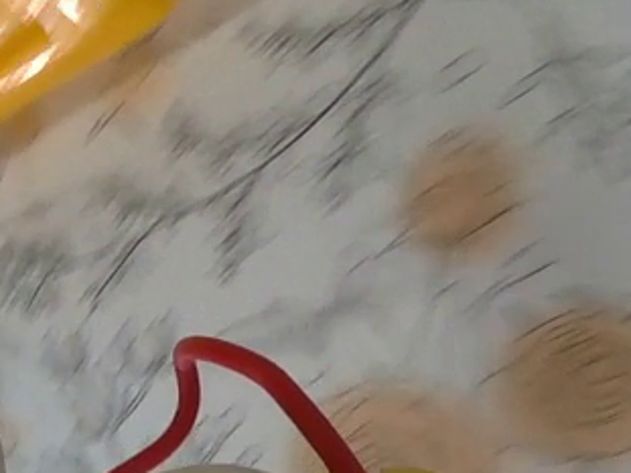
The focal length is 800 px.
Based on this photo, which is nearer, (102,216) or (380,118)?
(380,118)

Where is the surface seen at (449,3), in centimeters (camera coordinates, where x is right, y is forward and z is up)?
(2.3, 13.1, 3.9)

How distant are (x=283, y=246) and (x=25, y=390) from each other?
0.071 m

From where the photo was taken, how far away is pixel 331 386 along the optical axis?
0.151 m

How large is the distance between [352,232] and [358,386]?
1.14 inches

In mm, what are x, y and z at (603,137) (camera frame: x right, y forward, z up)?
(47, 126, 16)

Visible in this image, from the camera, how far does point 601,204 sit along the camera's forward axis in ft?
0.418

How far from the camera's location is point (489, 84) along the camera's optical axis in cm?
13.1

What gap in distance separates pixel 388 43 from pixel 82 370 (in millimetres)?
94

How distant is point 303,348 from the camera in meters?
0.151

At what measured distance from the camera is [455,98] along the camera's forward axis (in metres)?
0.133

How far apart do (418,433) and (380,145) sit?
53mm

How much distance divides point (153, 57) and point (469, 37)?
0.201 feet

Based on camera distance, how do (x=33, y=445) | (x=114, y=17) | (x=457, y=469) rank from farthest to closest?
(x=33, y=445), (x=457, y=469), (x=114, y=17)

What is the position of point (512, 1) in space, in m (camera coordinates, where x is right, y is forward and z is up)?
(0.032, 0.127, 0.039)

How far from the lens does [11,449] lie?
7.16 inches

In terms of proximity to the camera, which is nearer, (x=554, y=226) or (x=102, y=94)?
(x=554, y=226)

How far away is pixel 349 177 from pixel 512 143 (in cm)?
3.0

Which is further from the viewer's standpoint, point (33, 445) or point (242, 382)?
point (33, 445)

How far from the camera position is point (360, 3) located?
137mm

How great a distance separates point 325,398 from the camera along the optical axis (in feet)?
0.497

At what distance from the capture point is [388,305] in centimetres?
14.4

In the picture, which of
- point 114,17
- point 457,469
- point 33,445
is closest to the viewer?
point 114,17
